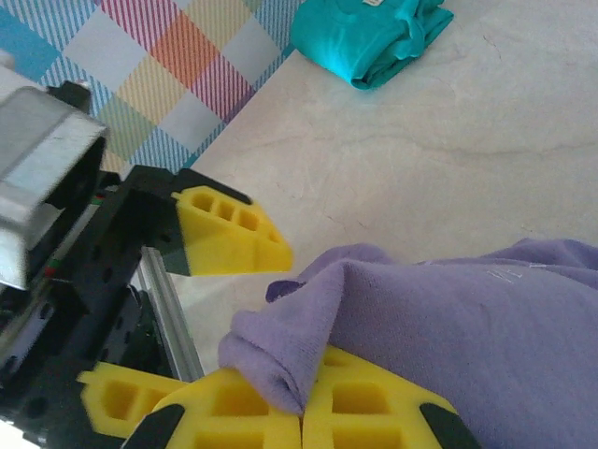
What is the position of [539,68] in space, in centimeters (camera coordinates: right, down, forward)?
(23.4, -15.0, 34.7)

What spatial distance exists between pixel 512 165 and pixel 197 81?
1.759 ft

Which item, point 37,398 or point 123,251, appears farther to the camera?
point 123,251

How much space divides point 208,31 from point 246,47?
7.3 cm

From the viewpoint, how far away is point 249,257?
18.7cm

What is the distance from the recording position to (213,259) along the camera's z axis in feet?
0.630

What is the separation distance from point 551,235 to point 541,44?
207 mm

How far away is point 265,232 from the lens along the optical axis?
18.2cm

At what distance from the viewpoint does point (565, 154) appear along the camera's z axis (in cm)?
29.7

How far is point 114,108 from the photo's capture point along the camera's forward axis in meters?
0.612

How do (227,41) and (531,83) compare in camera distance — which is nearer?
(531,83)

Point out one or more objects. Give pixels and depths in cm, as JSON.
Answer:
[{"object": "teal garment", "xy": [374, 38], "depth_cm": 44.1}]

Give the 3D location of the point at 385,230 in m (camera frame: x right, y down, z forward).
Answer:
(0.090, 0.005, 0.365)

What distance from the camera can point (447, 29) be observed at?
0.445 meters

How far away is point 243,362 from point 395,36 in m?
0.453

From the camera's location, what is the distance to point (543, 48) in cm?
35.5

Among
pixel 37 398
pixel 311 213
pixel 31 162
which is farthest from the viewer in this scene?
pixel 311 213

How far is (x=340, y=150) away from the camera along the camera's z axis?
1.500 feet
